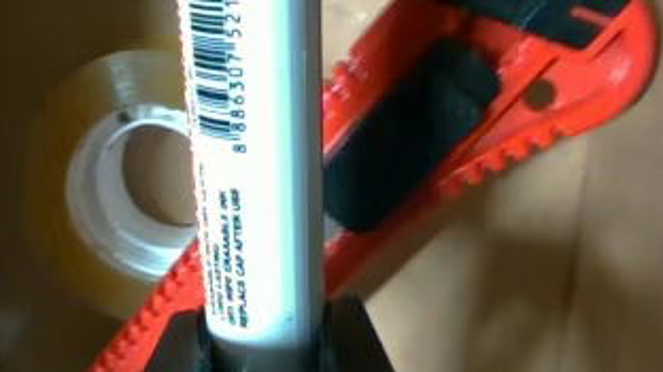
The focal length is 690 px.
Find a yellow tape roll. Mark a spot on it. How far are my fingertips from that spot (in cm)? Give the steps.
Where the fingertips would meet: pixel (272, 360), depth ≈ 9.5 cm
Yellow tape roll: pixel (113, 241), depth ≈ 14.2 cm
Ahead = object depth - fingertip depth = 14.2 - 9.5 = 4.7 cm
Right of the fingertips ≈ -3.3 cm
Down from the fingertips ≈ -0.7 cm
Total distance = √(ahead² + right² + down²) = √(4.7² + (-3.3)² + (-0.7)²) = 5.8 cm
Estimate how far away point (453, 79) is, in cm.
11.4
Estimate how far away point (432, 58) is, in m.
0.114
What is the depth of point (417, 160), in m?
0.117
